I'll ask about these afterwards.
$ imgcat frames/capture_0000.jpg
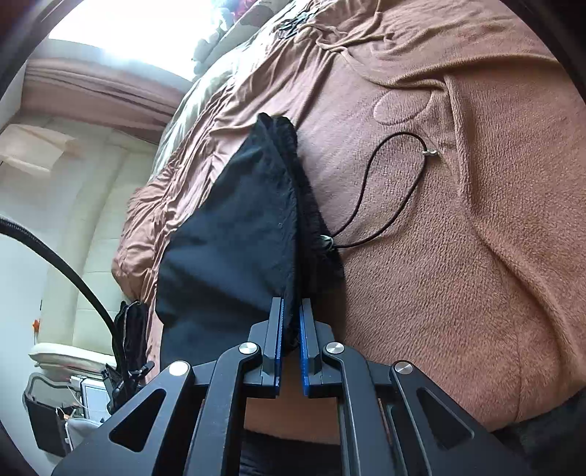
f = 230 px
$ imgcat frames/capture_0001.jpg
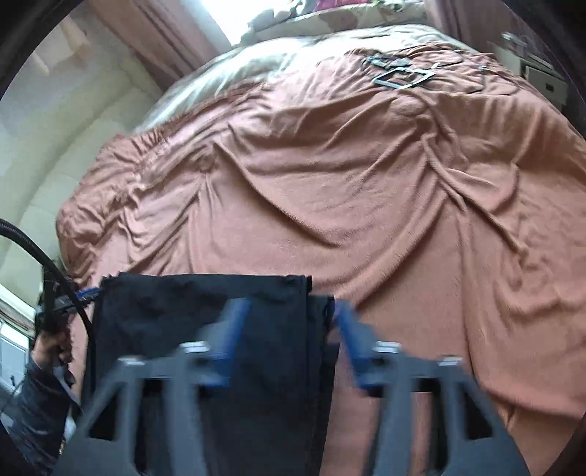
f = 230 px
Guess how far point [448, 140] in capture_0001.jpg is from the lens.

About 0.231 m.

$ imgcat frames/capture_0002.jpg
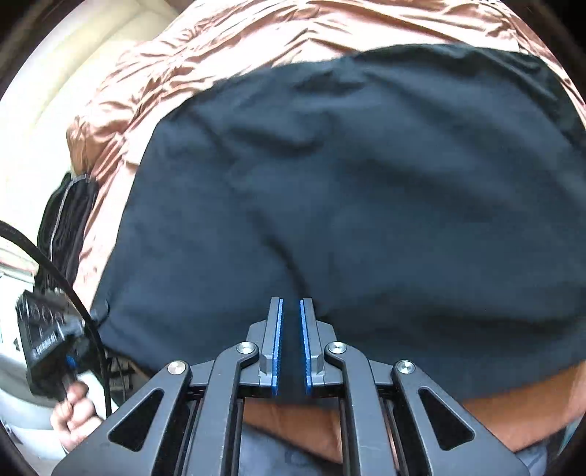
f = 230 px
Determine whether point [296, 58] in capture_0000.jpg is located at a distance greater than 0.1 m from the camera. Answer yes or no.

Yes.

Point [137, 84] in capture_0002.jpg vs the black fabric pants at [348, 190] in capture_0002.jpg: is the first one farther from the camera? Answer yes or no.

Yes.

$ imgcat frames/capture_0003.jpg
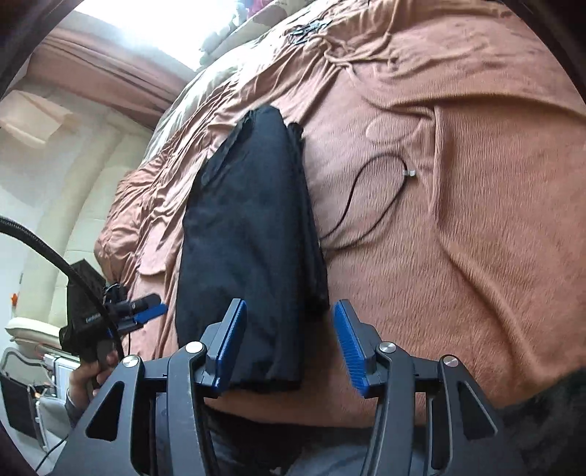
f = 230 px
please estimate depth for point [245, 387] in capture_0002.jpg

About 0.064 m.

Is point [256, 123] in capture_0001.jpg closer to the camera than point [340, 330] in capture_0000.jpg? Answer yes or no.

No.

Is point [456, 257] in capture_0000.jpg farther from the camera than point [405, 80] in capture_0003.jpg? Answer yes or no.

No.

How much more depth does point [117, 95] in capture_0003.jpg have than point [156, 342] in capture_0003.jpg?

About 0.745 m.

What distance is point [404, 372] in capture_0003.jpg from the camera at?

About 0.061 m.

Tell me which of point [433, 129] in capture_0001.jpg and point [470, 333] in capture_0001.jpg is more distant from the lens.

Point [433, 129] in capture_0001.jpg.

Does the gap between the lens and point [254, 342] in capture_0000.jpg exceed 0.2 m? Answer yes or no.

No.

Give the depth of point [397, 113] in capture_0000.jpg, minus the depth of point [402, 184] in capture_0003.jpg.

0.036 m.

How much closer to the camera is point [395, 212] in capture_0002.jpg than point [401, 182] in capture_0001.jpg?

0.132 m.

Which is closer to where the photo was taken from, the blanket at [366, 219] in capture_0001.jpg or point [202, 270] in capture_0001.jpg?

The blanket at [366, 219] in capture_0001.jpg.

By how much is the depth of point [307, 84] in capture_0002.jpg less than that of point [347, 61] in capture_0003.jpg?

0.123 m.

